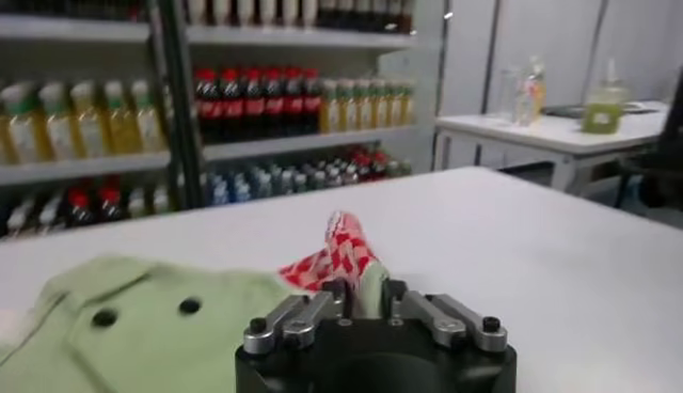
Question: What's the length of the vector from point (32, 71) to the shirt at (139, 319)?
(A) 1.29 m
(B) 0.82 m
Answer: A

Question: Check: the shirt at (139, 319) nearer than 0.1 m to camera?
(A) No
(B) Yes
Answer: A

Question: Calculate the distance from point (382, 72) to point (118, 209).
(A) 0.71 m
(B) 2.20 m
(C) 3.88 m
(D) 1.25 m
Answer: D

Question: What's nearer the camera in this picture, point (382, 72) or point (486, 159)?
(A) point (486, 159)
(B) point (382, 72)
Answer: B

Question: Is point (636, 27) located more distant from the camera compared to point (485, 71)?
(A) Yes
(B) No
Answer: A

